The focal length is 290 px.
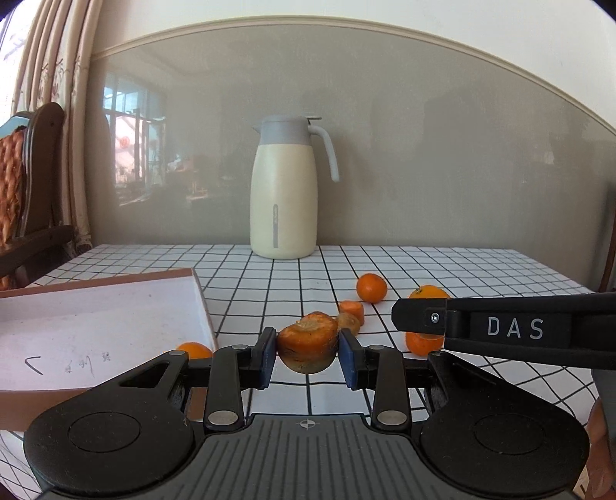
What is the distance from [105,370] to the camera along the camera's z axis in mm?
210

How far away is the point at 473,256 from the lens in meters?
0.60

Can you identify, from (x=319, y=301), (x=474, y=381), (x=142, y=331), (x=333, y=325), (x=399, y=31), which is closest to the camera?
(x=474, y=381)

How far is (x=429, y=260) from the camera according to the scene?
56.7 centimetres

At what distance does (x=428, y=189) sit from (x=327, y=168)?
0.837 feet

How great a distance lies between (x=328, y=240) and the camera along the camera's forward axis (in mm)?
671

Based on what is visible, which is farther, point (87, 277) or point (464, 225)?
point (464, 225)

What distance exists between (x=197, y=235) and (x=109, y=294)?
1.200ft

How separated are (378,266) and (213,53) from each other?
0.62 metres

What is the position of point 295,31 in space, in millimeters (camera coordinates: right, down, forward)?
(-31, -554, 513)

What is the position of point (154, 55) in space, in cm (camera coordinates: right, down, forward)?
(-38.7, -53.3, 50.4)

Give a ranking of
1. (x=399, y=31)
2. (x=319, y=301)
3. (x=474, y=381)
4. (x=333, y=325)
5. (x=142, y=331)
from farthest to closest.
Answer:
(x=399, y=31)
(x=319, y=301)
(x=142, y=331)
(x=333, y=325)
(x=474, y=381)

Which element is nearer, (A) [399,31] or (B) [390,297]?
(B) [390,297]

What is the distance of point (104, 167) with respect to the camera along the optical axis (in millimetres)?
586

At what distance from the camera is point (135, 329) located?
0.919ft

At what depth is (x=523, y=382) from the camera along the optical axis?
0.21 metres

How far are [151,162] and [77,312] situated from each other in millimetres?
447

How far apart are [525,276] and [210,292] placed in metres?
0.60

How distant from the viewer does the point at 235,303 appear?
14.61 inches

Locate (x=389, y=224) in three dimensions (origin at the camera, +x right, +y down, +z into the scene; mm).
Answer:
(195, -99, 667)

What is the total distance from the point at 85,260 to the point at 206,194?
1.058 ft

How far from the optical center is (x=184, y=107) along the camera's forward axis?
0.56m

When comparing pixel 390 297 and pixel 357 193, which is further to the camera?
pixel 357 193
